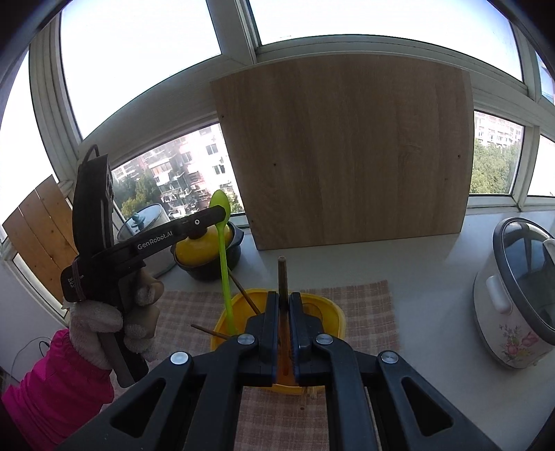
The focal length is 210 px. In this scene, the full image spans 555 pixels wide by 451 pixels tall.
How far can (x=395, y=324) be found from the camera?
310 millimetres

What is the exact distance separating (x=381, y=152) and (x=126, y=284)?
453mm

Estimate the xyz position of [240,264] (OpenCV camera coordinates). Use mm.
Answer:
(-95, 57, 515)

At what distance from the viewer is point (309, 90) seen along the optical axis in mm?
310

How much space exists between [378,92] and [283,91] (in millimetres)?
176

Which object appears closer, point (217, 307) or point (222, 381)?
point (222, 381)

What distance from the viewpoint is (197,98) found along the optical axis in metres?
0.356

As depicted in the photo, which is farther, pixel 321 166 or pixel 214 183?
pixel 214 183

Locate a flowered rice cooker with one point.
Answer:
(517, 295)

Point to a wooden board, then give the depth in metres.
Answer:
[347, 156], 0.374 metres

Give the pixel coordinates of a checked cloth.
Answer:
[347,302]

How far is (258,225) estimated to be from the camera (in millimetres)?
494

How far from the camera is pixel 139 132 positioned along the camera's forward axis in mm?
409

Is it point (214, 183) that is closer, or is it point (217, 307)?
point (217, 307)

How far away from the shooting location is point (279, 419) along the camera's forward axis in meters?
0.239

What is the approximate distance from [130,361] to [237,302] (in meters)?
0.155

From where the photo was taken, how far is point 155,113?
0.379 metres

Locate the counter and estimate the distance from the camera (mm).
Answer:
[399, 260], 414 mm

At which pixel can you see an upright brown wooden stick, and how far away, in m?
(282,278), 0.124 m

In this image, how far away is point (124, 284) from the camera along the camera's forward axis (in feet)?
0.549

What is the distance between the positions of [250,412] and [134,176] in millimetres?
740

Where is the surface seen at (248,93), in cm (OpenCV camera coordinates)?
(-5.7, -27.5, 32.6)
